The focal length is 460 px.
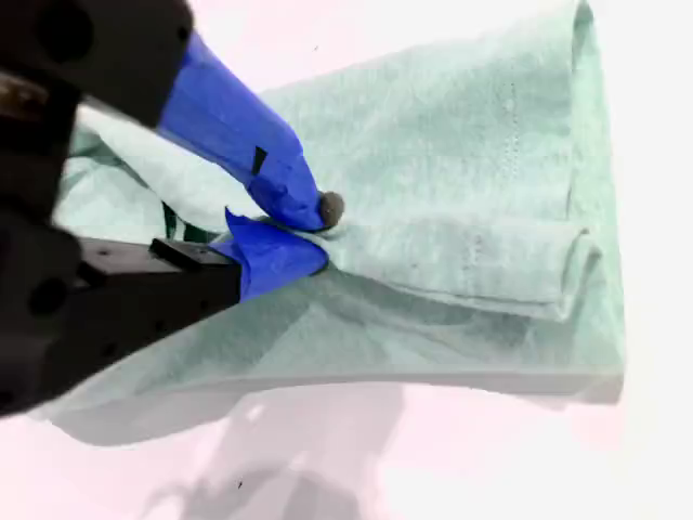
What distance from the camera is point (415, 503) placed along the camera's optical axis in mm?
139

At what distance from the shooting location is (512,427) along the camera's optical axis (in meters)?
0.136

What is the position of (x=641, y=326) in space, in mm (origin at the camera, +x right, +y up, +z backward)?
(75, -24, -133)

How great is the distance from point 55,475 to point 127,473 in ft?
0.132

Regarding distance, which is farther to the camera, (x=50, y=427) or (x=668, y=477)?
(x=50, y=427)

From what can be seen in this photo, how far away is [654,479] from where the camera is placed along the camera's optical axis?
119 millimetres

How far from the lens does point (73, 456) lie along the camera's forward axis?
0.199 m

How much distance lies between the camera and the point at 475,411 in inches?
5.58

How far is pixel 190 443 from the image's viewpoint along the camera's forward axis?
0.179m

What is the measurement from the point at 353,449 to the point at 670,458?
8.8 centimetres

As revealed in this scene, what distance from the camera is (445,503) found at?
13.6 cm

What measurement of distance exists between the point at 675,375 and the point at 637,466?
0.028 m

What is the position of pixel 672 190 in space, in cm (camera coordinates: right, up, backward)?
(9.1, 2.0, -14.4)

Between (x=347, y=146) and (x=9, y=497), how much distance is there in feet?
0.718

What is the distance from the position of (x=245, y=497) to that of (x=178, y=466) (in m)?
0.033

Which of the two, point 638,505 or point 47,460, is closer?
point 638,505

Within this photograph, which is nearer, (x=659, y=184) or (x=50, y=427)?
(x=659, y=184)

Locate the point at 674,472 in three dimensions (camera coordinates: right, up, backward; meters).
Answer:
(0.075, -0.061, -0.118)

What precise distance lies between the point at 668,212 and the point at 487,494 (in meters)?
0.104

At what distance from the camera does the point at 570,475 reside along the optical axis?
0.418 ft

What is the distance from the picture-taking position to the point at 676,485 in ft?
0.384
